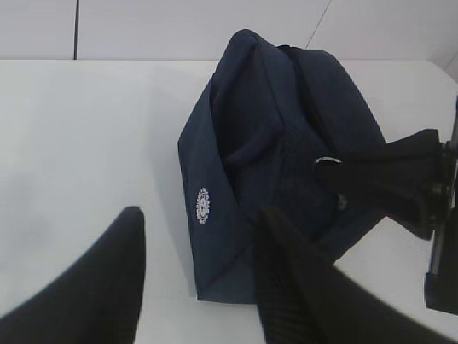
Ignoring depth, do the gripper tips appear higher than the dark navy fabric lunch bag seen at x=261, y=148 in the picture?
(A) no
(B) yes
(A)

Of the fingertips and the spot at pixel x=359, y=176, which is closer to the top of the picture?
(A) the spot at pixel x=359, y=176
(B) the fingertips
(A)

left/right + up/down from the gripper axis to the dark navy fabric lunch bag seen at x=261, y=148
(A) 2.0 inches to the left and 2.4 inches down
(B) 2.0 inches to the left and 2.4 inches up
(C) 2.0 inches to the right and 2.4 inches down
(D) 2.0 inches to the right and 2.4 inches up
(C)

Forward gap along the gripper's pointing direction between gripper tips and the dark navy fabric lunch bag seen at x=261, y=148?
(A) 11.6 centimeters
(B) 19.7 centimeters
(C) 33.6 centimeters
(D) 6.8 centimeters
(B)

